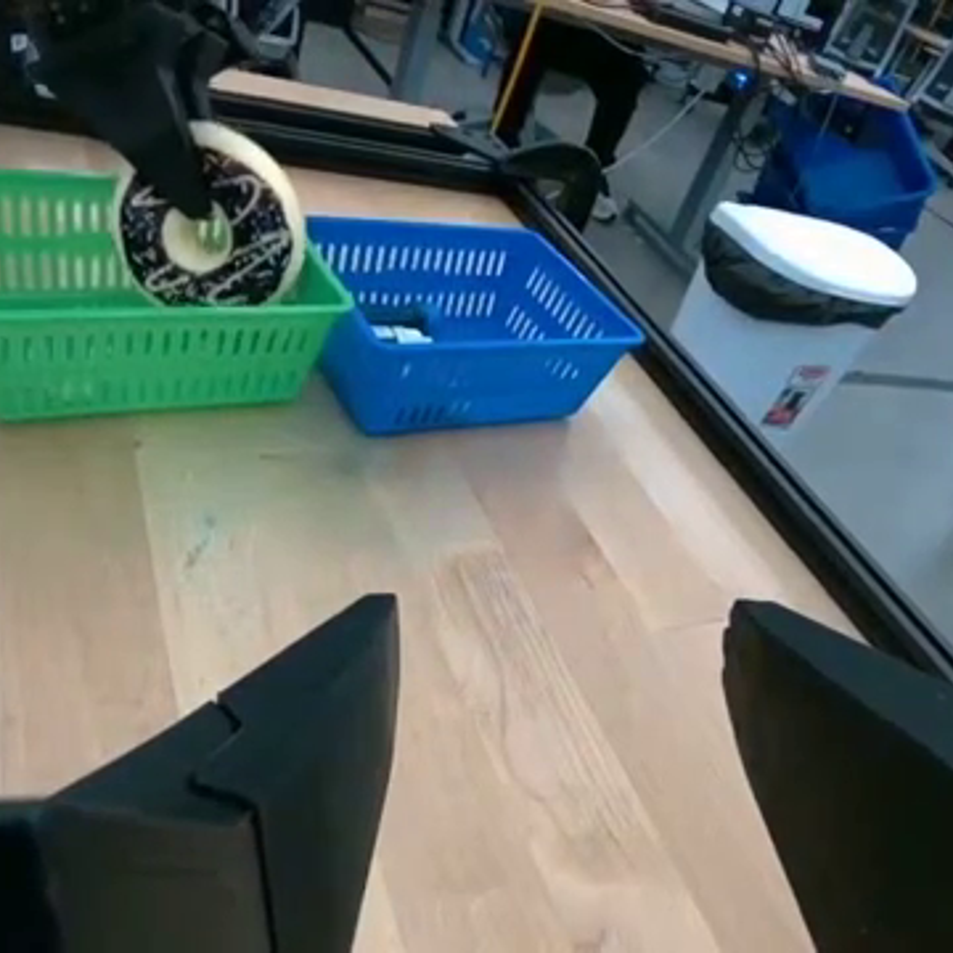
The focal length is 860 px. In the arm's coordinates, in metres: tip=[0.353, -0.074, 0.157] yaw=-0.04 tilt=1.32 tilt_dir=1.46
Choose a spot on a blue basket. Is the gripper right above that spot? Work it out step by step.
Blue basket: at (528, 345)
Where the gripper would land: below the image
Gap right in the image ~ 0.037 m
Gap up in the image ~ 0.272 m
Image right, in the arm's axes = (cos(yaw), sin(yaw)) = (cos(-0.04), sin(-0.04)) = (0.999, -0.040)
Image up, in the arm's axes = (-sin(yaw), cos(yaw)) = (0.040, 0.999)
Move = gap right * image right + gap up * image up = 0.037 * (0.999, -0.040) + 0.272 * (0.040, 0.999) = (0.048, 0.270) m
Goal = tip + move = (0.353, -0.074) + (0.048, 0.270) = (0.401, 0.196) m
Distance to move = sqrt(0.048**2 + 0.270**2) = 0.274 m
Lined up (within 0.02 m)? 0.274 >= 0.02, so no
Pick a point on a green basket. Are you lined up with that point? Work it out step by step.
Green basket: at (80, 348)
Where the gripper would land: below the image
Gap right in the image ~ -0.136 m
Gap up in the image ~ 0.212 m
Image right, in the arm's axes = (cos(yaw), sin(yaw)) = (cos(-0.04), sin(-0.04)) = (0.999, -0.040)
Image up, in the arm's axes = (-sin(yaw), cos(yaw)) = (0.040, 0.999)
Move = gap right * image right + gap up * image up = -0.136 * (0.999, -0.040) + 0.212 * (0.040, 0.999) = (-0.127, 0.217) m
Goal = tip + move = (0.353, -0.074) + (-0.127, 0.217) = (0.226, 0.143) m
Distance to move = sqrt((-0.127)**2 + 0.217**2) = 0.251 m
Lined up (within 0.02 m)? 0.251 >= 0.02, so no
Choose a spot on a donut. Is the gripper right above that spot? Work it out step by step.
Donut: at (226, 260)
Where the gripper would land: below the image
Gap right in the image ~ -0.098 m
Gap up in the image ~ 0.271 m
Image right, in the arm's axes = (cos(yaw), sin(yaw)) = (cos(-0.04), sin(-0.04)) = (0.999, -0.040)
Image up, in the arm's axes = (-sin(yaw), cos(yaw)) = (0.040, 0.999)
Move = gap right * image right + gap up * image up = -0.098 * (0.999, -0.040) + 0.271 * (0.040, 0.999) = (-0.087, 0.275) m
Goal = tip + move = (0.353, -0.074) + (-0.087, 0.275) = (0.266, 0.201) m
Distance to move = sqrt((-0.087)**2 + 0.275**2) = 0.288 m
Lined up (within 0.02 m)? 0.288 >= 0.02, so no
